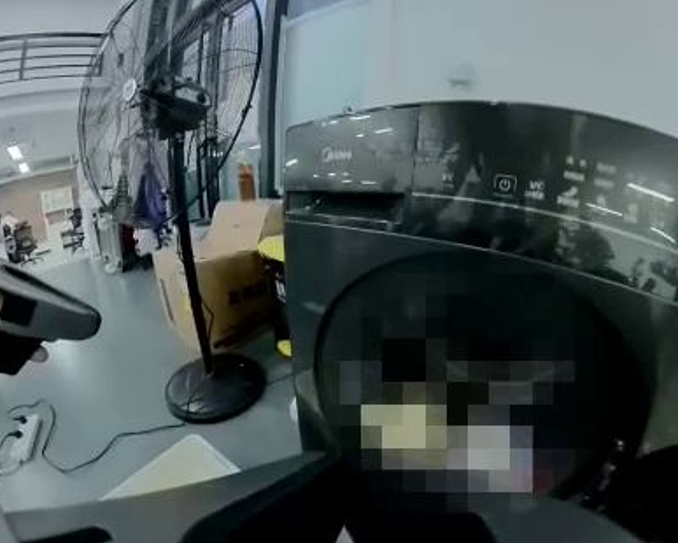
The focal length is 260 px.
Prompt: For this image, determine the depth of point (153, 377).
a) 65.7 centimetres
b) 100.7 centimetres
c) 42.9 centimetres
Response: b)

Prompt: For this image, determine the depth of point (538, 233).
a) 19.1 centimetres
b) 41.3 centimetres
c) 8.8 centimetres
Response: a)

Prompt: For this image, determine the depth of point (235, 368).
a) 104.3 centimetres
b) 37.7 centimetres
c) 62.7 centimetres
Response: a)

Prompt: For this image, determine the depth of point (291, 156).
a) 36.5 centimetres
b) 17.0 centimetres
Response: a)

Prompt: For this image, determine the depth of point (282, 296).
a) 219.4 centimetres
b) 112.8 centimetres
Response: b)

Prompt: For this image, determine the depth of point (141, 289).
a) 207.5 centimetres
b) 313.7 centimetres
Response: a)

